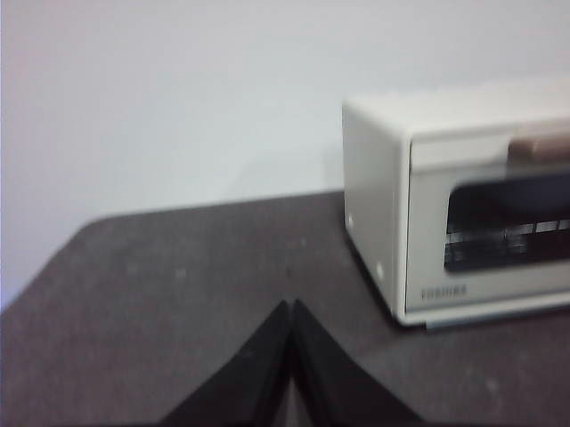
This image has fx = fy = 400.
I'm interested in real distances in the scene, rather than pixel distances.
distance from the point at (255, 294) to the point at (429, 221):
9 inches.
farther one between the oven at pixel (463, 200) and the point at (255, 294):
The point at (255, 294).
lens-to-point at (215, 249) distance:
23 inches.
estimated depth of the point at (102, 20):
25 inches.
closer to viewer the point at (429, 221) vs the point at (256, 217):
The point at (429, 221).
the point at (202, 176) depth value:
29 inches.
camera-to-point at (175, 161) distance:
29 inches.
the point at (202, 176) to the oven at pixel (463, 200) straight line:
21 inches.
